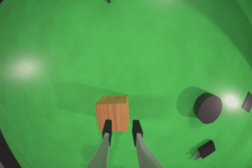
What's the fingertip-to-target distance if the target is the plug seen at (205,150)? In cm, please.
24
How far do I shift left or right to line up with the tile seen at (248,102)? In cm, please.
33 to the right
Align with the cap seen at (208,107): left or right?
right
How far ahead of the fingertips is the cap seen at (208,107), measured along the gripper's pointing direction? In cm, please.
6
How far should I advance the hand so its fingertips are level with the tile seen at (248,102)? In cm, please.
6
